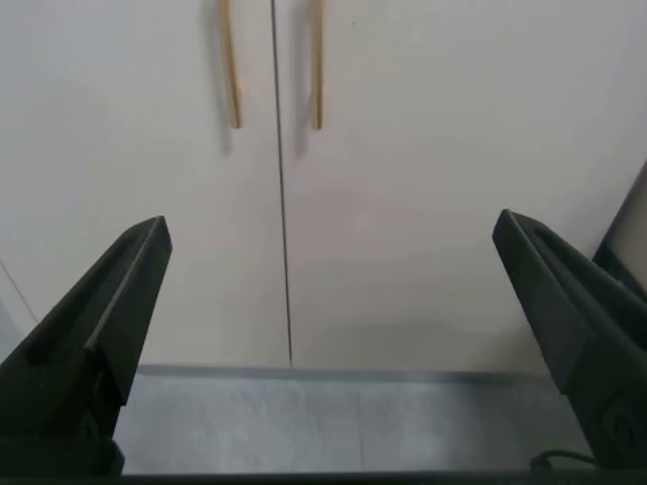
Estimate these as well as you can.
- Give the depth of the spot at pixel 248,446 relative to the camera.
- 69.1 centimetres
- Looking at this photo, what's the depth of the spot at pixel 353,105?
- 41.8 centimetres
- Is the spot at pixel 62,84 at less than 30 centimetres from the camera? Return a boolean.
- false
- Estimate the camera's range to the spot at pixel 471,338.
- 66.3 centimetres
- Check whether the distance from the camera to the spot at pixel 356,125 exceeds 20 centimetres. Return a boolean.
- true
